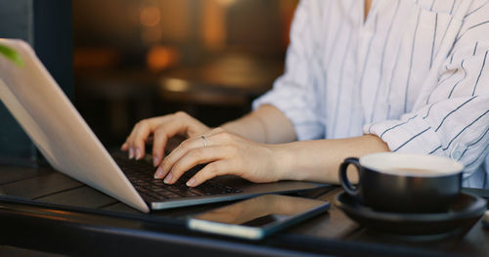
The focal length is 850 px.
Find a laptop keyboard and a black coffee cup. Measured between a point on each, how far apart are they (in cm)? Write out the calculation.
Laptop keyboard: pixel (164, 190), depth ≈ 91.4 cm
Black coffee cup: pixel (404, 182), depth ≈ 75.6 cm
Offset in the image plane ≈ 22.9 cm
Depth offset = 91.4 − 75.6 = 15.8 cm
Straight-line distance = √(offset in the image plane² + depth offset²) = √(22.9² + 15.8²) = 27.8 cm
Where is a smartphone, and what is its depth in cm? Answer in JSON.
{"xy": [257, 216], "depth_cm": 83.0}
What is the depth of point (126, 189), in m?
0.840
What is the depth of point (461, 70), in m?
1.035
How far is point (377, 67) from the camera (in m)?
1.249
